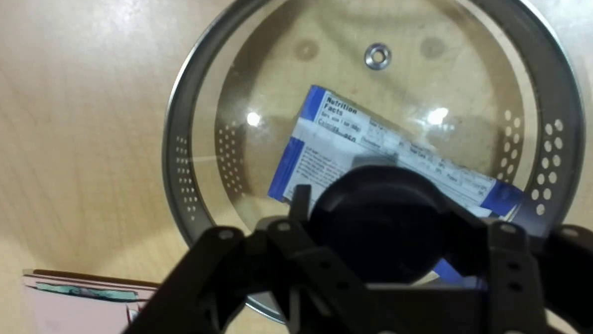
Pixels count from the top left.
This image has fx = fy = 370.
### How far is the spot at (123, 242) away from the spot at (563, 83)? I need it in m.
about 0.289 metres

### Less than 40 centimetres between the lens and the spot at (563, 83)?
yes

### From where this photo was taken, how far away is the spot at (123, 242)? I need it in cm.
about 26.4 centimetres

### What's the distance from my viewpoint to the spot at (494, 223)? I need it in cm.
about 12.6 centimetres

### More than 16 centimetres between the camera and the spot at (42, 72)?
yes

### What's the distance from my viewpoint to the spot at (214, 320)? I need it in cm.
about 9.8 centimetres

